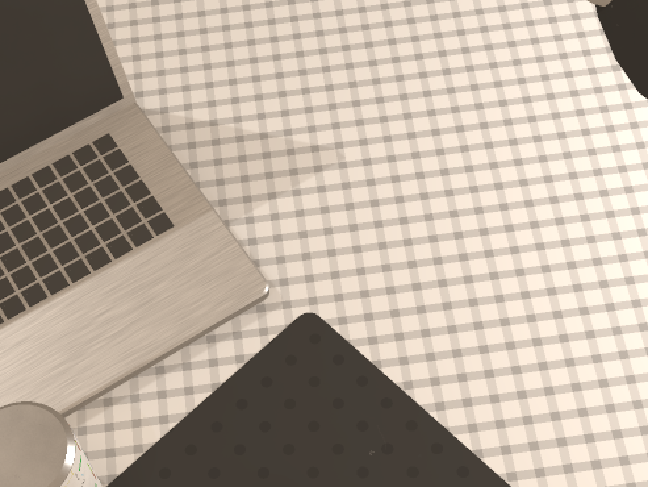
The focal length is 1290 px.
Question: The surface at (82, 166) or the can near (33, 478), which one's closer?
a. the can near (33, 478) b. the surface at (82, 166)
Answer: a.

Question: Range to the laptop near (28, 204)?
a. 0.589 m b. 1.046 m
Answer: b.

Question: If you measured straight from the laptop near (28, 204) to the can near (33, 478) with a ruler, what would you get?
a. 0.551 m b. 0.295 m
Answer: b.

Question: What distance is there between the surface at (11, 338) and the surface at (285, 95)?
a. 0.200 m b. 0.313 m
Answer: b.

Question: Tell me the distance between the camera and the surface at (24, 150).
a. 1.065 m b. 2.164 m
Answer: a.

